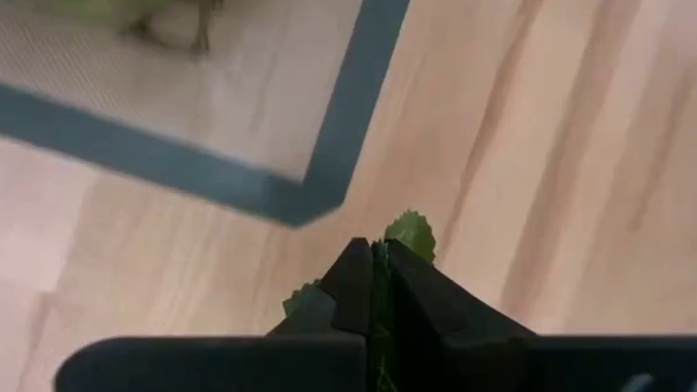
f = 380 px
Quick one: depth of the spot at pixel (236, 359)?
A: 17 mm B: 9 mm C: 35 mm D: 70 mm
C
The spot at pixel (78, 232): more than 100 mm from the lens or not?
A: No B: Yes
B
what depth is the spot at pixel (169, 111) at
A: 283 mm B: 192 mm
B
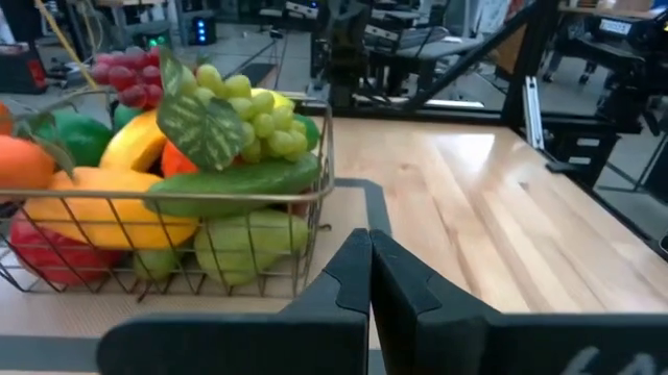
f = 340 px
Quick one: depth of the spot at pixel (160, 135)?
A: 314 mm B: 219 mm C: 648 mm D: 451 mm
A
The spot at pixel (590, 277): more than 200 mm from the lens or not?
A: No B: Yes
B
what depth is the spot at pixel (311, 274) at
A: 314 mm B: 506 mm
A
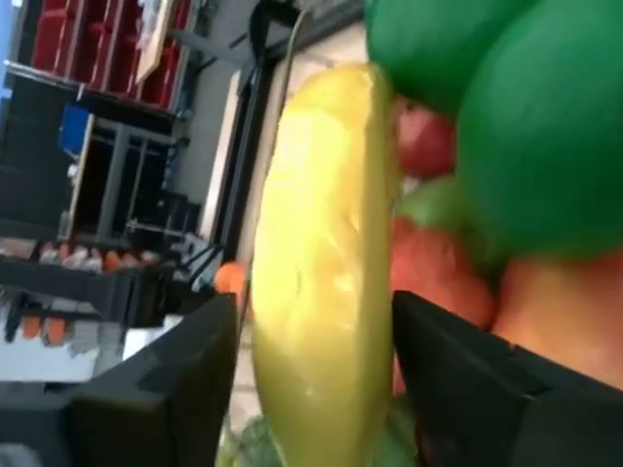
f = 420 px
Quick one: depth of the spot at pixel (94, 74)?
A: 1175 mm B: 3757 mm C: 2101 mm
B
The spot at pixel (184, 218): more than 8000 mm from the lens or not?
A: Yes B: No
B
what depth is the spot at pixel (332, 49) at
A: 471 mm B: 220 mm
A
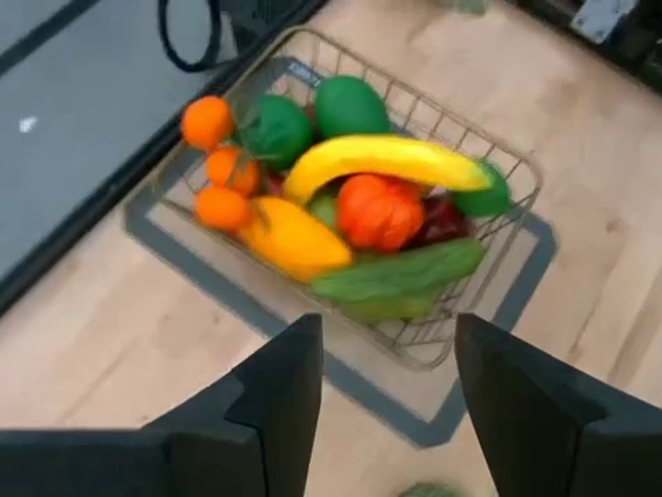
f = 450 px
Quick one: depth of the spot at pixel (188, 316)?
A: 462 mm B: 692 mm
A
The spot at pixel (374, 320): more than 710 mm from the lens or not?
A: Yes B: No
B
what depth is the spot at pixel (301, 454) at
A: 78 mm B: 40 mm C: 20 mm D: 10 mm
A
